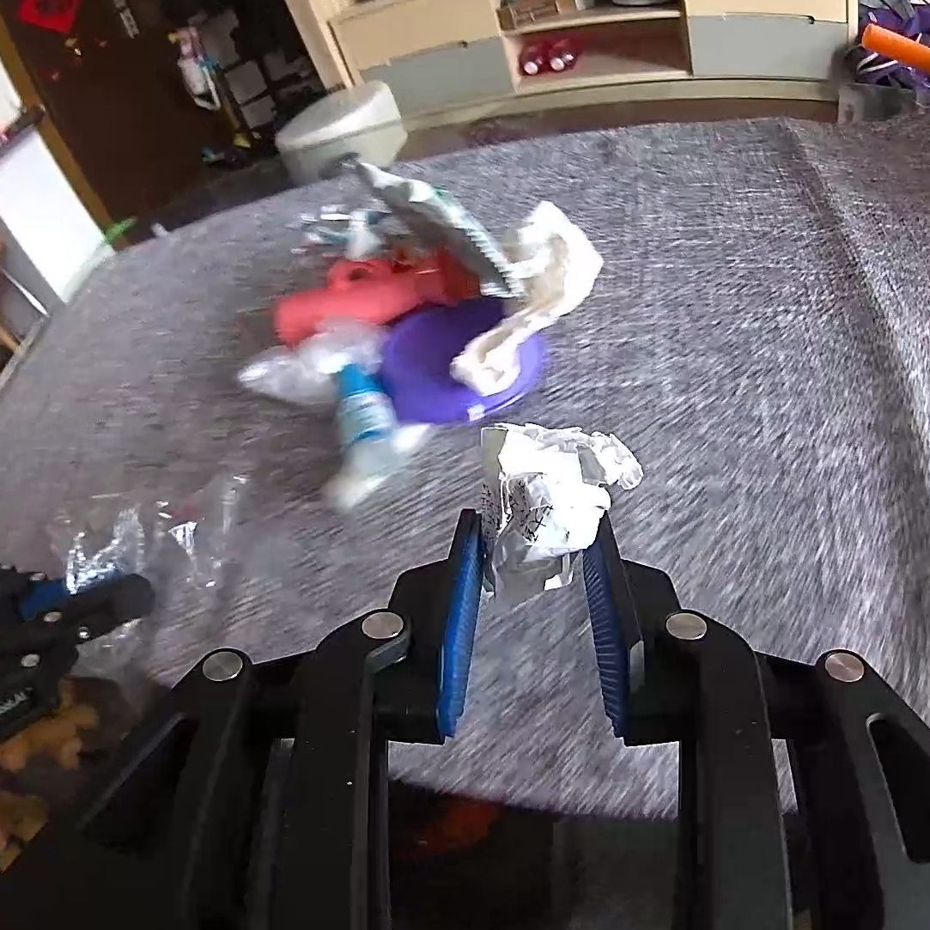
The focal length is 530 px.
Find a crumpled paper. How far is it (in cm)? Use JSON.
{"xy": [551, 491], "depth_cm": 9.9}
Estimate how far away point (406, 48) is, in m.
1.268
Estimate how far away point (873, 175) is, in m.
0.264
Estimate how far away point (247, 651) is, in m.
0.166
